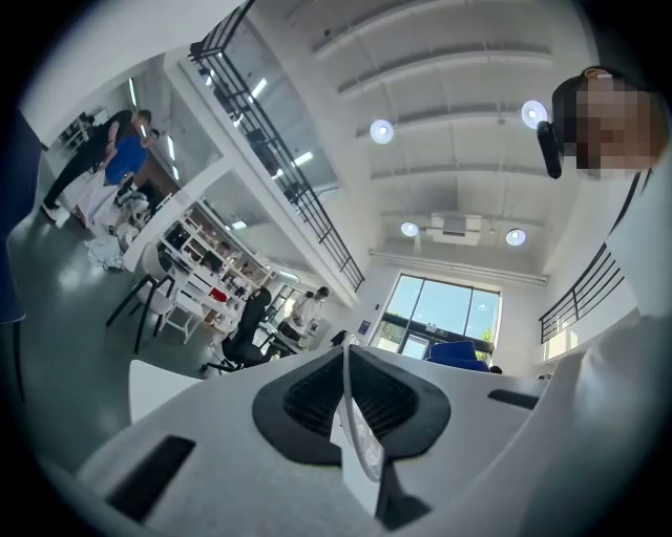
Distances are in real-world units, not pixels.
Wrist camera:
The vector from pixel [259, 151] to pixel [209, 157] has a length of 1.1 meters.
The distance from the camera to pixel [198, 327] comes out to 2.0 meters.
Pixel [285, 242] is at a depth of 4.0 meters.
